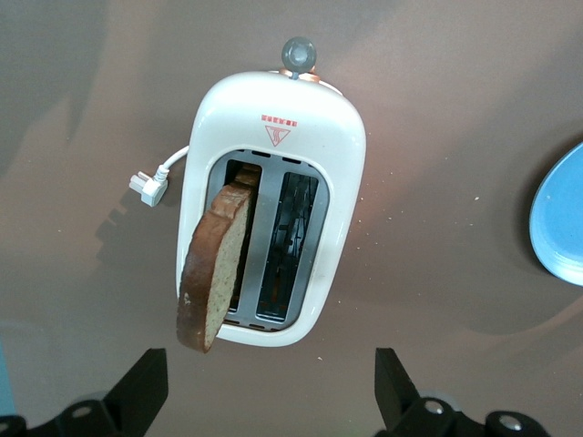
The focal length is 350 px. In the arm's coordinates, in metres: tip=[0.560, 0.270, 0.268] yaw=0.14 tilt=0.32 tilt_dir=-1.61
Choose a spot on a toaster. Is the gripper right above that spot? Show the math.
Toaster: pixel (273, 234)
Going straight down, the gripper lands at: (290, 240)
Gap right in the picture ≈ -0.012 m
Gap up in the picture ≈ 0.007 m
Picture right, in the arm's axes = (cos(yaw), sin(yaw)) = (cos(0.14), sin(0.14)) = (0.990, 0.140)
Picture up, in the arm's axes = (-sin(yaw), cos(yaw)) = (-0.140, 0.990)
Move = gap right × picture right + gap up × picture up = -0.012 × (0.990, 0.140) + 0.007 × (-0.140, 0.990) = (-0.013, 0.005) m
New position = tip + move = (0.560, 0.270) + (-0.013, 0.005) = (0.547, 0.275) m
Distance to move = √((-0.013)² + 0.005²) = 0.014 m
Lined up (within 0.02 m)? 0.014 < 0.02, so yes
